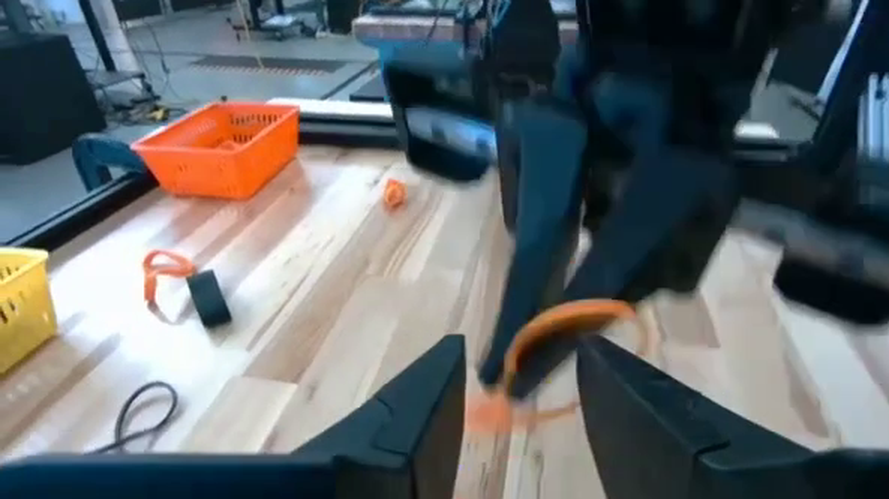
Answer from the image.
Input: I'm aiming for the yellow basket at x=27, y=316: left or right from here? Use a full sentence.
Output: To center on the yellow basket, the arm must translate left.
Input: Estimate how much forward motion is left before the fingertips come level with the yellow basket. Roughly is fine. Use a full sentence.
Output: The approach-axis offset between the TCP and the yellow basket is 0.18 m.
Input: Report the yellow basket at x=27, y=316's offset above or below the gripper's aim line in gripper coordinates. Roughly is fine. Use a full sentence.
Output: For the arm to point straight at the yellow basket at x=27, y=316, its up/down shift in the tool frame is 0.07 m down.
